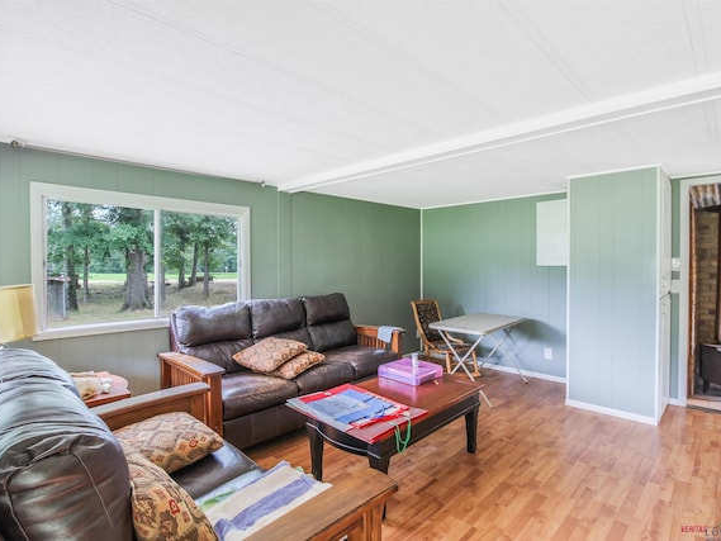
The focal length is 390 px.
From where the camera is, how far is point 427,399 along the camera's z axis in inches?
92.8

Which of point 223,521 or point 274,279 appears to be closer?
point 223,521

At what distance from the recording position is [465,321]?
4393 millimetres

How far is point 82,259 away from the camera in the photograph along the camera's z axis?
2932 mm

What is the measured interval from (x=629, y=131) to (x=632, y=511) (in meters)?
2.20

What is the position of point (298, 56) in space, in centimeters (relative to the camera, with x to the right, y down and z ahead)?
(-25, -87, 157)

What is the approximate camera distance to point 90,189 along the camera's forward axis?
2.89 meters

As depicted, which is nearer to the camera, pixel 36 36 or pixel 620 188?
pixel 36 36

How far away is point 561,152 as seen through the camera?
2.89m

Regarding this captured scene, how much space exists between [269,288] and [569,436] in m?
2.98

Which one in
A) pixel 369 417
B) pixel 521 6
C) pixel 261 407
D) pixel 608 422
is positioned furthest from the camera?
pixel 608 422

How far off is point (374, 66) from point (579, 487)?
2.60 m

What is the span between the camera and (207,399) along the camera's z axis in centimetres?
234

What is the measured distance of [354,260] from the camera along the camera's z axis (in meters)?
4.87

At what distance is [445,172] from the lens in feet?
11.6

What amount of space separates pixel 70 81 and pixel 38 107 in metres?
0.46

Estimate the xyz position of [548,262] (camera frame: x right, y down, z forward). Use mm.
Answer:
(2172, -88, 4495)

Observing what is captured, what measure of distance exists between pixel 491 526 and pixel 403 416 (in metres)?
0.69

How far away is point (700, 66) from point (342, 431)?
2.32m

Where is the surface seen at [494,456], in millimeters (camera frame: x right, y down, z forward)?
(938, 1302, 2709)

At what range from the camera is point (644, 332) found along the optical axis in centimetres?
327

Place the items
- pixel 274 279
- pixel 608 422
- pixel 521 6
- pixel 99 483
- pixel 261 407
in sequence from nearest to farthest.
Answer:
1. pixel 99 483
2. pixel 521 6
3. pixel 261 407
4. pixel 608 422
5. pixel 274 279
